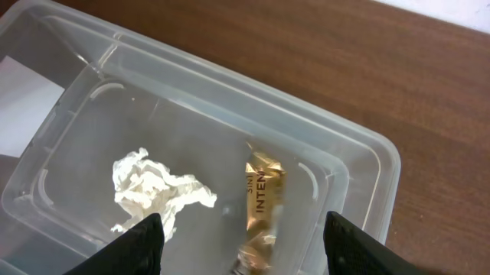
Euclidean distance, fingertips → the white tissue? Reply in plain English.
The straight-line distance between the gripper tips and the white tissue is 15 centimetres.
